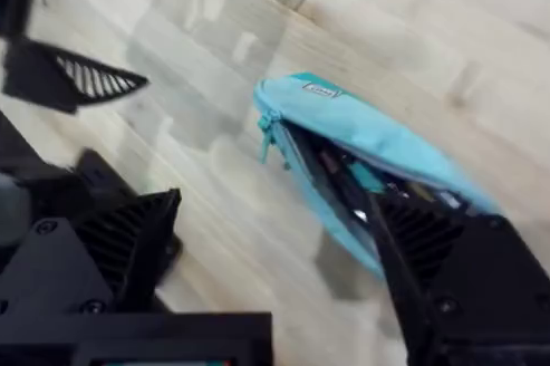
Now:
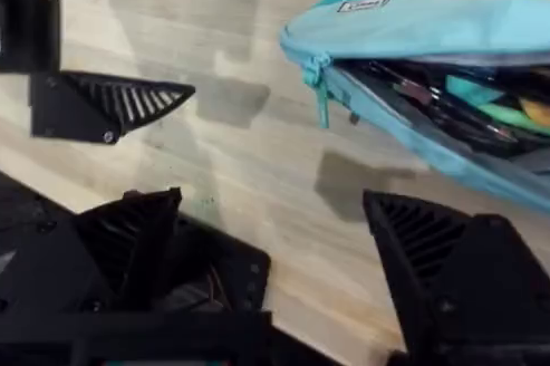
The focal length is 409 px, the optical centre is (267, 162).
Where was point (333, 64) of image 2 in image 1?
[280, 121]
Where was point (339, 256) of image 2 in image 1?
[235, 263]
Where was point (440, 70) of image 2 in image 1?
[350, 154]
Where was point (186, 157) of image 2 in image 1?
[149, 141]
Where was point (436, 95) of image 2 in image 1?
[342, 170]
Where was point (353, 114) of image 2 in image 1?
[287, 162]
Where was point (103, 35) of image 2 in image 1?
[124, 17]
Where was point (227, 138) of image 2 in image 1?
[188, 140]
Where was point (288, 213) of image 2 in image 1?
[210, 216]
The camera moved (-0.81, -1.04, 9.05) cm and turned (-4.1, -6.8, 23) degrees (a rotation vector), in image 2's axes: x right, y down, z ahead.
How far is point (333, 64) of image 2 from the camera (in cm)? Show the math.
Match in image 1: (280, 121)
Lens distortion: small
Corrected for the turn = (280, 121) rotated by (4.1, 6.8, -23) degrees = (305, 80)
Disparity in x = 305 - 333 = -28 px
Pixels from centre = 305 - 267 = 38 px
Depth = (focal length * move right - pixels from centre * move ahead) / disparity = (409 * (-0.81) - 38 * 9.05) / (-28) = (-331.29 - 343.9) / (-28) = -675.19 / (-28) = 24.1 cm
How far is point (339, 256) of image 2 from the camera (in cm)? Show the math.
Match in image 1: (235, 263)
Lens distortion: small
Corrected for the turn = (235, 263) rotated by (4.1, 6.8, -23) degrees = (318, 228)
Disparity in y = 228 - 256 = -28 px
Pixels from centre = 228 - 162 = 66 px
Depth = (focal length * move down - pixels from centre * move ahead) / disparity = (409 * (-1.04) - 66 * 9.05) / (-28) = (-425.36 - 597.3) / (-28) = -1022.66 / (-28) = 36.5 cm
